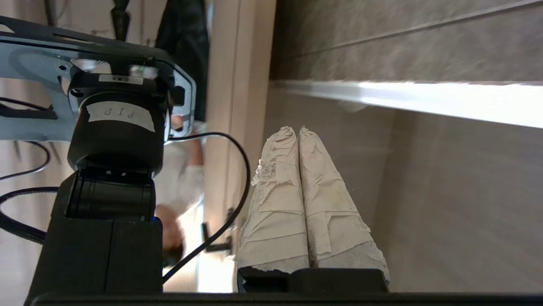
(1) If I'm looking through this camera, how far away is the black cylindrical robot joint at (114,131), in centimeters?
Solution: 25 centimeters.
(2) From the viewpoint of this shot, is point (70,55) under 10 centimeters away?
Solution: No.
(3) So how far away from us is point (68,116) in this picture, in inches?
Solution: 12 inches.
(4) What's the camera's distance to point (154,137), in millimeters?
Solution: 272 millimeters.
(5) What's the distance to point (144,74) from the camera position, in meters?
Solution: 0.28 meters.
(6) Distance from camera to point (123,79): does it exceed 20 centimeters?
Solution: Yes.
